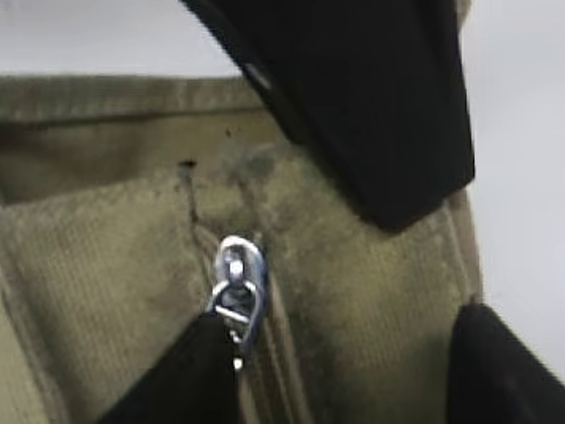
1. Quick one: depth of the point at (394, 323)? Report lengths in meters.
I'd say 0.123 m.
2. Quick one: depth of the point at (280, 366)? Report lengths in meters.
I'd say 0.117 m.
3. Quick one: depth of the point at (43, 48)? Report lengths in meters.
I'd say 0.348 m.
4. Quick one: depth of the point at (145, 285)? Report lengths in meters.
I'd say 0.117 m.
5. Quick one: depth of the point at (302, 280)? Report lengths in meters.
I'd say 0.119 m.
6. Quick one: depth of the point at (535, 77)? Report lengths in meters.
I'd say 0.344 m.
